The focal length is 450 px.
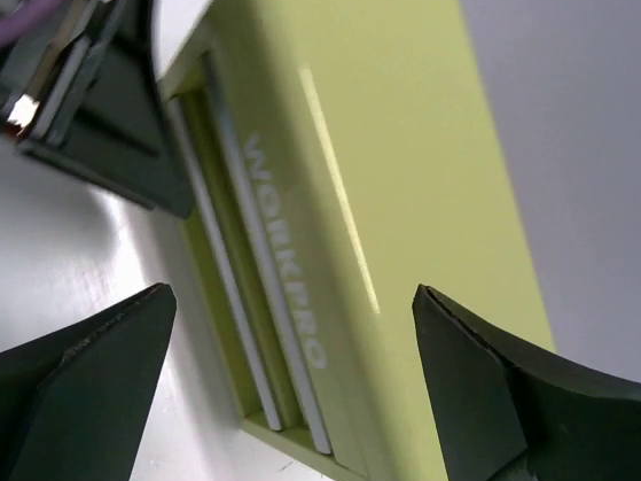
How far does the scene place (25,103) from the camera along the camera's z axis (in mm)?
177

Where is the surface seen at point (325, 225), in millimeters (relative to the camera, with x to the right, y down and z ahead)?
(2, -7, 209)

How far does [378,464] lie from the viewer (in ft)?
0.71

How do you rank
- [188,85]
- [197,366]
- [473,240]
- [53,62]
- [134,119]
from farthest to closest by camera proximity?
[197,366]
[188,85]
[473,240]
[134,119]
[53,62]

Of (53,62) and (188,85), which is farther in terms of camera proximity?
(188,85)

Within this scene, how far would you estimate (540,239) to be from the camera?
459mm

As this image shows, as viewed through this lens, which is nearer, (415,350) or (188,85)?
(415,350)

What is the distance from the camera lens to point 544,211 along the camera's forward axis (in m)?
0.45

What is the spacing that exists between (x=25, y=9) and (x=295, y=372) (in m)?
0.21

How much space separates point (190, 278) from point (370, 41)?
9.20 inches

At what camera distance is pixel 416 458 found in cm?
20.7

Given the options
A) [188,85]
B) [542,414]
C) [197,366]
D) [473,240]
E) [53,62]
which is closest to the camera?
[542,414]

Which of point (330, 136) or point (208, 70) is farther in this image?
point (208, 70)

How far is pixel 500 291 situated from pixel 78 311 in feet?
0.94

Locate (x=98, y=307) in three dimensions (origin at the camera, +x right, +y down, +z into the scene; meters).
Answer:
(-0.164, 0.049, 0.326)

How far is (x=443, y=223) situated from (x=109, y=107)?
172 mm

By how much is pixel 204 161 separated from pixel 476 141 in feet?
0.57

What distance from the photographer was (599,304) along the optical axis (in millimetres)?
433

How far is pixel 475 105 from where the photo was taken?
0.862 feet

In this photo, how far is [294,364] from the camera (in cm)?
26.2

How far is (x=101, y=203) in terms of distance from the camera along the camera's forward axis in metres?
0.34

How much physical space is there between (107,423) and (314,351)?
147 mm

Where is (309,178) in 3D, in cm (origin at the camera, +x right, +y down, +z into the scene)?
(-0.5, -2.9, 20.9)
